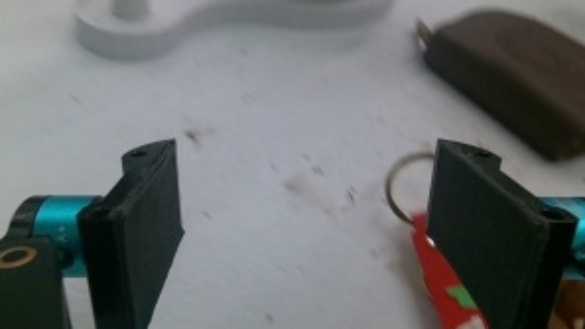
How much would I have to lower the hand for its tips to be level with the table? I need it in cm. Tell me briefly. The tips are 4.8 centimeters up.
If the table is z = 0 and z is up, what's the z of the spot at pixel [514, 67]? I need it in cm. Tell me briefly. It's 2.7 centimeters up.
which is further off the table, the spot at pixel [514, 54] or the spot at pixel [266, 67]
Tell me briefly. It's the spot at pixel [514, 54].
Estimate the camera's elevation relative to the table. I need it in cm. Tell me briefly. The camera is at 13.3 centimeters.
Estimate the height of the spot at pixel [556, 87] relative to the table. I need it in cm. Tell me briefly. It's 2.8 centimeters up.
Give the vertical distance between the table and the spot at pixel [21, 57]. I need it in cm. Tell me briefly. Its height is 0.0 centimeters.
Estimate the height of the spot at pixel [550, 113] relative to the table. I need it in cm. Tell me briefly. Its height is 2.2 centimeters.
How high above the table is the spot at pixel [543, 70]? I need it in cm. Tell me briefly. It's 2.8 centimeters up.
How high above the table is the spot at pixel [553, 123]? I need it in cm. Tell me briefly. Its height is 1.9 centimeters.
